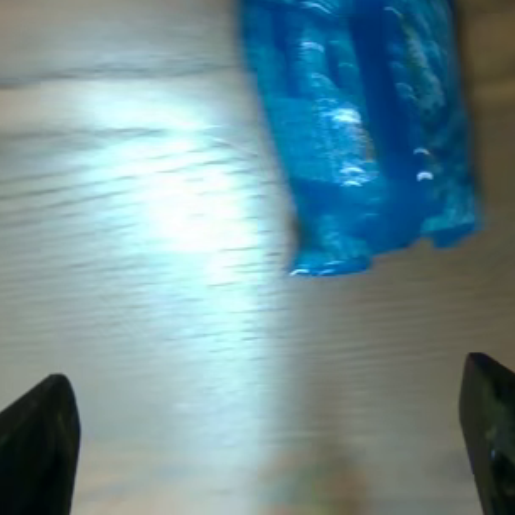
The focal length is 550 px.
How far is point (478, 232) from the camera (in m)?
0.184
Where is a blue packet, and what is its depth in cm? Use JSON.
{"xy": [349, 41], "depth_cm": 12.9}
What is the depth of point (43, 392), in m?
0.083
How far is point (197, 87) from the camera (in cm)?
15.4
